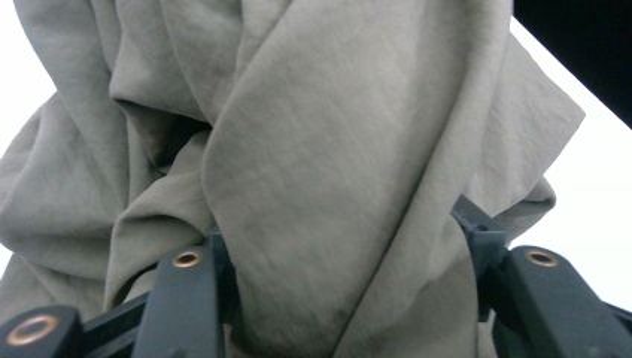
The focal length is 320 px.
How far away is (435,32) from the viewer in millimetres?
72

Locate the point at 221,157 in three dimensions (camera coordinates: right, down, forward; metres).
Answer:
(-0.020, -0.005, 0.070)

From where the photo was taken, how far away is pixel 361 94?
67 mm

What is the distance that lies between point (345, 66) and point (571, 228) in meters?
0.318

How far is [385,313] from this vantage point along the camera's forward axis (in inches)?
2.53

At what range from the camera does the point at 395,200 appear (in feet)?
0.221

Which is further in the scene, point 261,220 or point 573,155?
point 573,155

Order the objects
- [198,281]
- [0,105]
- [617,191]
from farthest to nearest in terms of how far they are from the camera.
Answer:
[617,191] > [0,105] > [198,281]

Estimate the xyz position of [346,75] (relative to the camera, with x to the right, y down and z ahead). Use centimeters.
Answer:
(0.6, -2.1, 6.7)

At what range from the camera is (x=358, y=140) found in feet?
0.220

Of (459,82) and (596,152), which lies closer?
(459,82)

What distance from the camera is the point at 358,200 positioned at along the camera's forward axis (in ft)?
0.219

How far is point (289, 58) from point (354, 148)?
0.87 inches

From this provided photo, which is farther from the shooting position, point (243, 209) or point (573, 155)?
point (573, 155)

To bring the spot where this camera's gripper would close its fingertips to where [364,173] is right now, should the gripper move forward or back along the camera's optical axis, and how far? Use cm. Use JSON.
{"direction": "back", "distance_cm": 4.7}

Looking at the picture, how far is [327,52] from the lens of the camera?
0.066 meters

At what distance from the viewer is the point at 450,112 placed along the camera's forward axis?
7.0cm

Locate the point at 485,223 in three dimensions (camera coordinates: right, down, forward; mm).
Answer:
(39, 10, 75)

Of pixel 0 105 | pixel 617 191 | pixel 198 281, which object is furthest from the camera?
pixel 617 191

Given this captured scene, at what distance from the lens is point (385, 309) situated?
2.53 inches

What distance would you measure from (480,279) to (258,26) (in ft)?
0.250

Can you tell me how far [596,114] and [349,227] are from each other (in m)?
0.417

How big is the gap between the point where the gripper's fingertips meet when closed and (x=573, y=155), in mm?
321

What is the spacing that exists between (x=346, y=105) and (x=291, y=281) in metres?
0.038

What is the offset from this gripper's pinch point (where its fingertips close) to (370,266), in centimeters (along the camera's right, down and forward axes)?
(0.2, 1.1, -4.6)

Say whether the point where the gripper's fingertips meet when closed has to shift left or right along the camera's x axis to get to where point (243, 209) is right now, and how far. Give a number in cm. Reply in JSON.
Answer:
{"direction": "left", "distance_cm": 2.5}

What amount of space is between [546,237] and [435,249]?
0.265 metres
